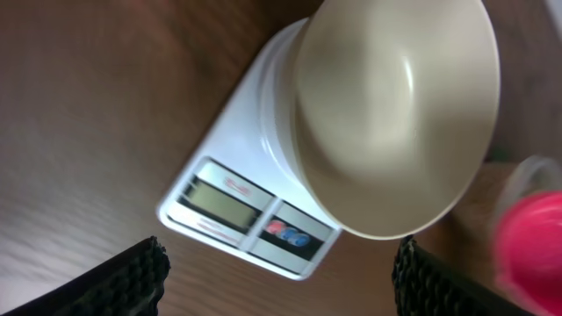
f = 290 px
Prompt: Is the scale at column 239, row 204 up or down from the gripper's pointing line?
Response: down

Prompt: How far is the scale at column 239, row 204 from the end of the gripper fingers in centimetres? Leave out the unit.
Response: 13.4

